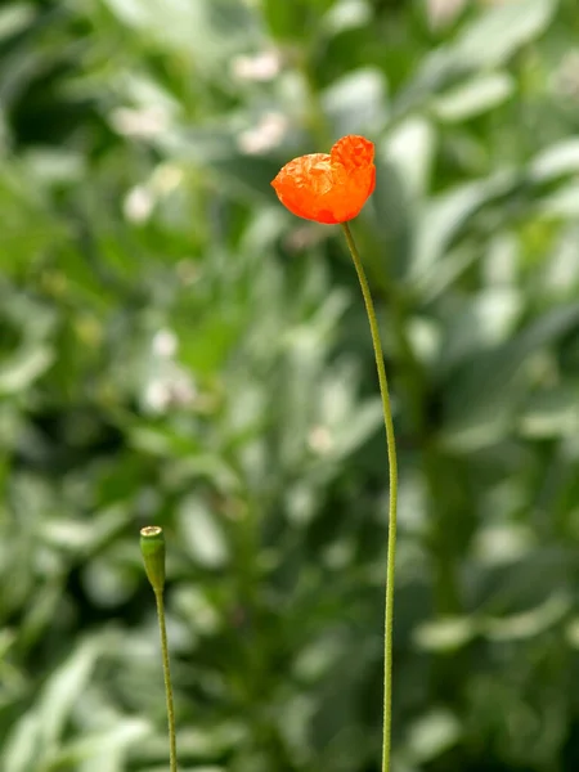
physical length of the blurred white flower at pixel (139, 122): 3.1 centimetres
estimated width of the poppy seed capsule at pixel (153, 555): 0.6 centimetres
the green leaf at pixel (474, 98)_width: 1.7 centimetres
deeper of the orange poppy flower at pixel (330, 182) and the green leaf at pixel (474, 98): the green leaf
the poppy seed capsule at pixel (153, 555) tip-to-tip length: 1.9 centimetres
